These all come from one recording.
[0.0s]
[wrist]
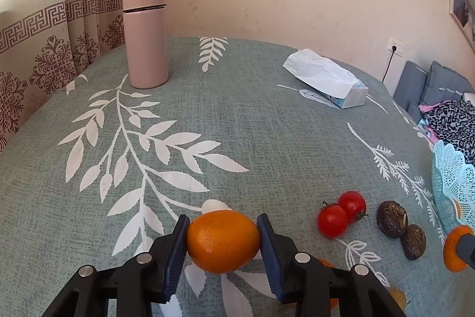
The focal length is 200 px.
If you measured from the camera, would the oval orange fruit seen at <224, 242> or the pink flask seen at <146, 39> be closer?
The oval orange fruit is closer to the camera.
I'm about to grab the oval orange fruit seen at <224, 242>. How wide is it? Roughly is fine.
Just about 4 cm.
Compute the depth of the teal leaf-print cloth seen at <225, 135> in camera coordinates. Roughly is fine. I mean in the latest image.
I'd say 22 cm.
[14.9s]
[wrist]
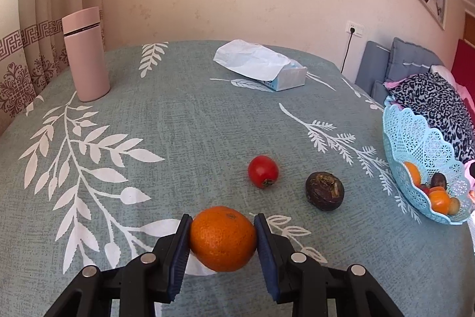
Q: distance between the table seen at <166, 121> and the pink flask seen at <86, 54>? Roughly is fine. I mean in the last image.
It's about 19 cm.
